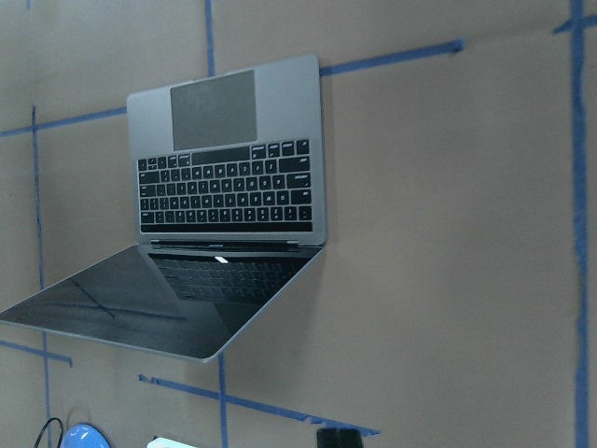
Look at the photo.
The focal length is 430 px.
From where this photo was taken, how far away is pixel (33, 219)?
76.1cm
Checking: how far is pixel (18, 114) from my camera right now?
76.9cm
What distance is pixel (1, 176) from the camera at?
80.5cm
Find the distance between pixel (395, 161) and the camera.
44.1cm
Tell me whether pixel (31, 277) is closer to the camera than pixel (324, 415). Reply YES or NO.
NO
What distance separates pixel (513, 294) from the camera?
39.3cm
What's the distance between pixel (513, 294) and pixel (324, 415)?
25.0cm
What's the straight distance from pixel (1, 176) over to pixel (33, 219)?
12.7cm
